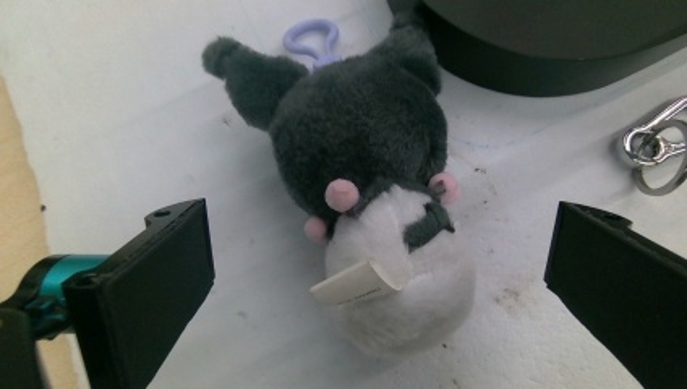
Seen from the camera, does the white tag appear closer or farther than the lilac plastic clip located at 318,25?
closer
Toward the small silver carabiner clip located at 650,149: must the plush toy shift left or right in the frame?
right
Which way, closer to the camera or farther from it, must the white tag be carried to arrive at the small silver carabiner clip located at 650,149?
farther
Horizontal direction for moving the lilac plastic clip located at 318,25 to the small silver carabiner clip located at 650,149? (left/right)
right
